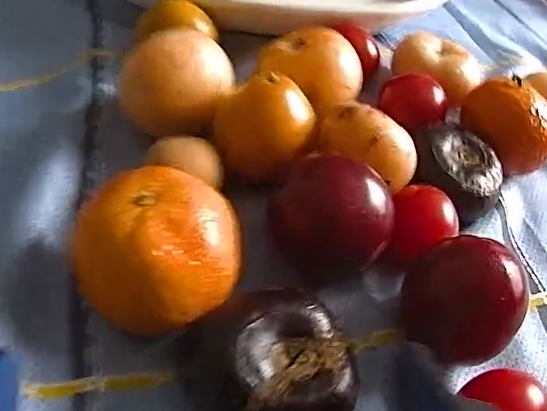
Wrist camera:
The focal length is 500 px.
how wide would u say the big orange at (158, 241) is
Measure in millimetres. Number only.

46

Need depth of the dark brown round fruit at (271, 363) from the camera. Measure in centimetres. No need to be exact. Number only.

12

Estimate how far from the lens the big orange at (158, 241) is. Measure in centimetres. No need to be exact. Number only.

12

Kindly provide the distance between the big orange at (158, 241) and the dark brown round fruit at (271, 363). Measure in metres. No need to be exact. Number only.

0.04

